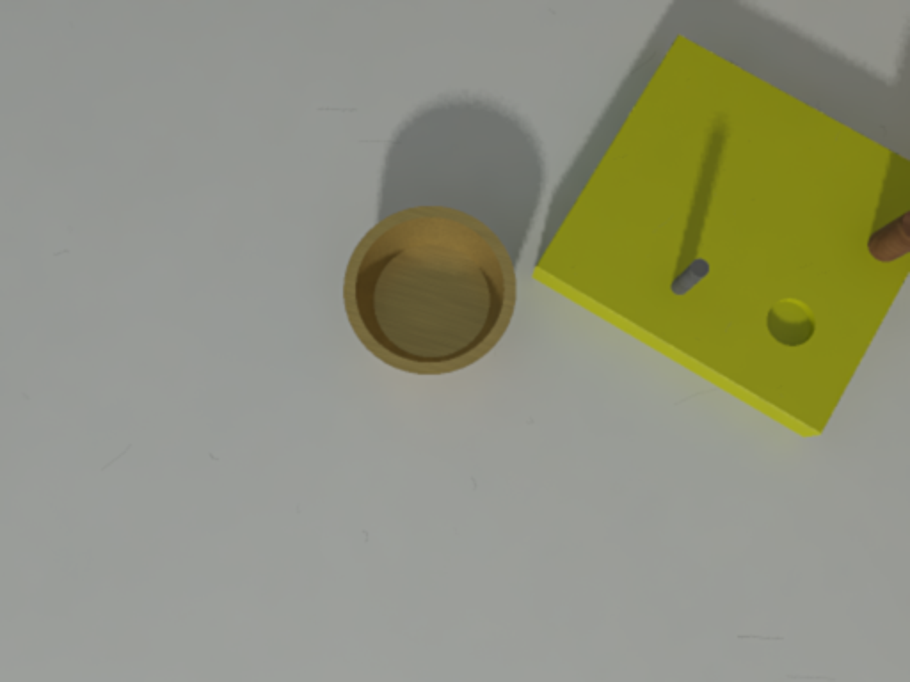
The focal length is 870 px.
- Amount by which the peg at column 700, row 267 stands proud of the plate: 2.7 cm
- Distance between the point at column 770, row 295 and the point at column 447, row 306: 11.3 cm
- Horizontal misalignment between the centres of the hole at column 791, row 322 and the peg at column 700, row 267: 4.0 cm
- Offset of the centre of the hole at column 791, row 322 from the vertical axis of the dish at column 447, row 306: 12.5 cm
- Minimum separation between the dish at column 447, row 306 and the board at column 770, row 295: 1.0 cm
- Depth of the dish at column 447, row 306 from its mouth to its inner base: 1.8 cm
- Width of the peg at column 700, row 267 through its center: 0.6 cm
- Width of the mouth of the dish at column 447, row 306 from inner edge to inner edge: 5.1 cm
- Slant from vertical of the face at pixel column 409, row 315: 90°
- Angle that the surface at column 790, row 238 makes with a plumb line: 90°
